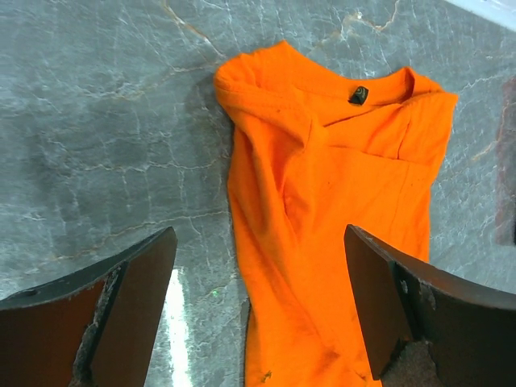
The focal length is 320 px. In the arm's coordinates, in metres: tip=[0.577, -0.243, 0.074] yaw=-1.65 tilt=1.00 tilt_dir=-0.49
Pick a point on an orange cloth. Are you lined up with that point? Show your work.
Orange cloth: pixel (321, 163)
Going straight down, the gripper lands at: (211, 225)
Offset right in the image ≈ 0.080 m
Offset up in the image ≈ 0.042 m
Image right, in the arm's axes = (cos(yaw), sin(yaw)) = (cos(-1.65), sin(-1.65)) = (-0.079, -0.997)
Image up, in the arm's axes = (-sin(yaw), cos(yaw)) = (0.997, -0.079)
Move = offset right × image right + offset up × image up = 0.080 × (-0.079, -0.997) + 0.042 × (0.997, -0.079) = (0.036, -0.083) m
Target = tip + move = (0.577, -0.243) + (0.036, -0.083) = (0.613, -0.326) m
Distance to move = √(0.036² + (-0.083)²) = 0.090 m
Lined up (within 0.02 m)? 0.090 ≥ 0.02, so no
